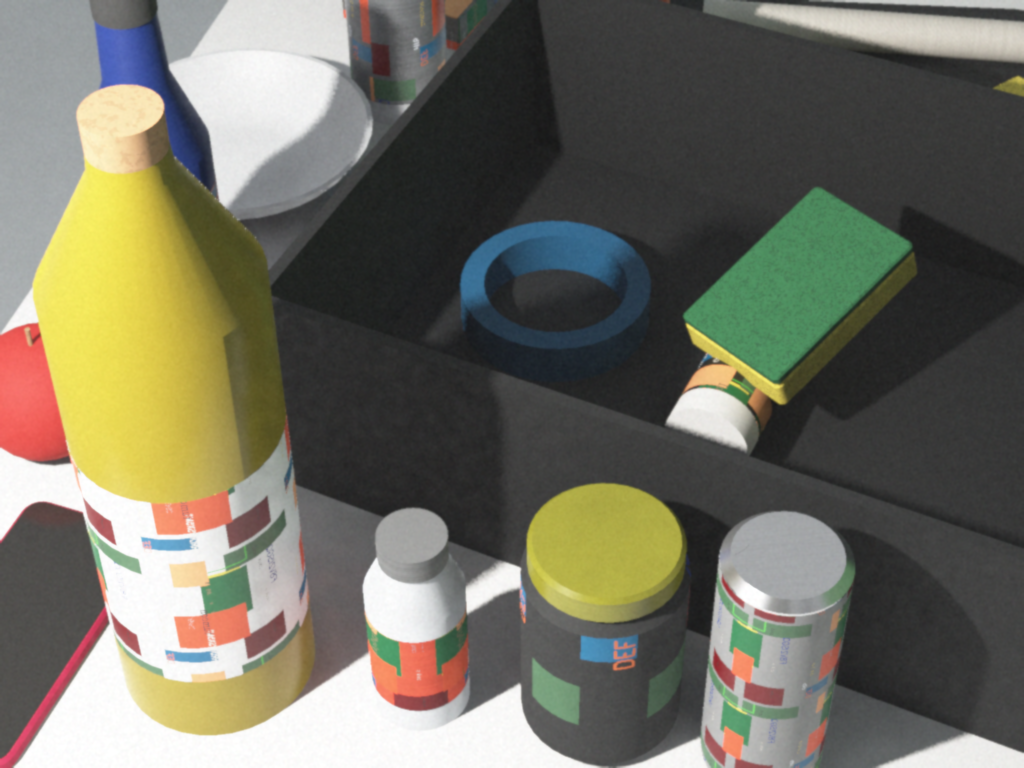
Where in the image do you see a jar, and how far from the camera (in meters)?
(603, 622), 0.797 meters

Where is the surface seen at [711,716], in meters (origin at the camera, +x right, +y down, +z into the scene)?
(0.084, 0.140, 0.835)

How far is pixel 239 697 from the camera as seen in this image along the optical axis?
0.863m

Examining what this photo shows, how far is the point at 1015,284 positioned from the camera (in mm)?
1080

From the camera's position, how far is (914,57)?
1.231 meters

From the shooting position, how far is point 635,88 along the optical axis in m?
1.109

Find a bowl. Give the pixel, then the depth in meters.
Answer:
(275, 125), 1.183 meters

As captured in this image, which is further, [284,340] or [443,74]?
[443,74]

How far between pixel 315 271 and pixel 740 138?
0.279m

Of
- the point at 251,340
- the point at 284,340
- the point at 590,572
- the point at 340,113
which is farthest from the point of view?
the point at 340,113

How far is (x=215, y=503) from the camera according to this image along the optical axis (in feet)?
2.543

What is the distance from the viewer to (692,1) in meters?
1.275

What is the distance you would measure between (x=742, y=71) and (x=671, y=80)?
4.4 cm

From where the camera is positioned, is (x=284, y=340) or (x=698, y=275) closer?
(x=284, y=340)

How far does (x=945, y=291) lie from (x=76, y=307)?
535mm

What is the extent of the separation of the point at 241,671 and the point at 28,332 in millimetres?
216

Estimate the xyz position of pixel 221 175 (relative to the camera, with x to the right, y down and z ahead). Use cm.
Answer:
(-16.9, -12.1, 115.0)

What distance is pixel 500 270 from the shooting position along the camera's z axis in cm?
107.4

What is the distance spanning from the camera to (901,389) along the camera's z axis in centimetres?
102.4
